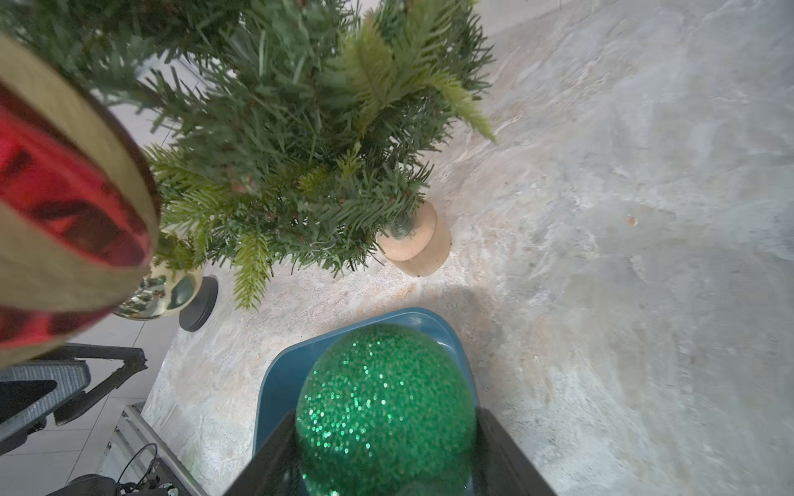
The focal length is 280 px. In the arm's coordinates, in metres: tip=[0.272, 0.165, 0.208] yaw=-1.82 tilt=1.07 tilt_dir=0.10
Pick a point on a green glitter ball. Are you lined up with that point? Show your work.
Green glitter ball: at (386, 408)
Spot straight below the gripper: (386, 421)
Offset right in the image ≈ 0.011 m
Offset up in the image ≈ 0.003 m
Image right, in the arm's axes = (cos(yaw), sin(yaw)) = (cos(-1.82), sin(-1.82)) = (-0.247, -0.969)
Image up, in the arm's axes = (-sin(yaw), cos(yaw)) = (0.969, -0.247)
Move = offset right · image right + offset up · image up = 0.011 · (-0.247, -0.969) + 0.003 · (0.969, -0.247) = (0.000, -0.011) m
New position = tip + move = (0.272, 0.165) + (0.000, -0.011) = (0.272, 0.154) m
Length of the move = √(0.000² + (-0.011)²) = 0.011 m
Lined up (within 0.02 m)? 0.011 < 0.02, so yes
